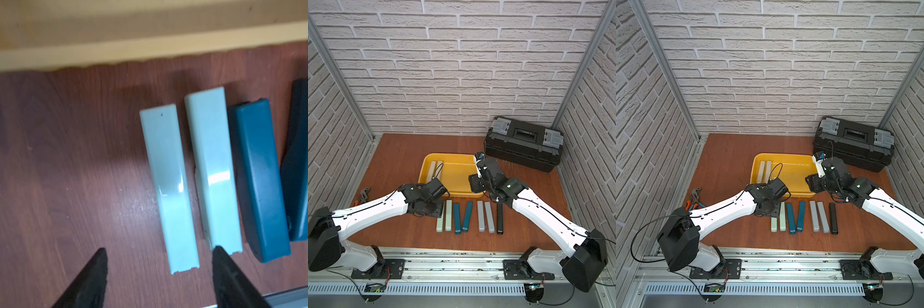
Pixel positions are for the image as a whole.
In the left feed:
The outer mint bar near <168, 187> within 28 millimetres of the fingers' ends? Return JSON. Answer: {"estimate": false}
